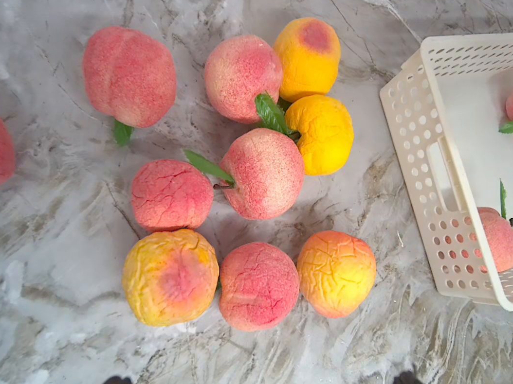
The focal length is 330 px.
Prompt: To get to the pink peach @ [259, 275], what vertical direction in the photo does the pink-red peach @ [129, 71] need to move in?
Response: down

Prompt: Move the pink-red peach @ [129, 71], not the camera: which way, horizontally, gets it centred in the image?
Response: right

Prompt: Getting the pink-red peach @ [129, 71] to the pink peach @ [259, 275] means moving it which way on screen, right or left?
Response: right

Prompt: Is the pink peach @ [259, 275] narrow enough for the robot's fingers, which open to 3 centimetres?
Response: no

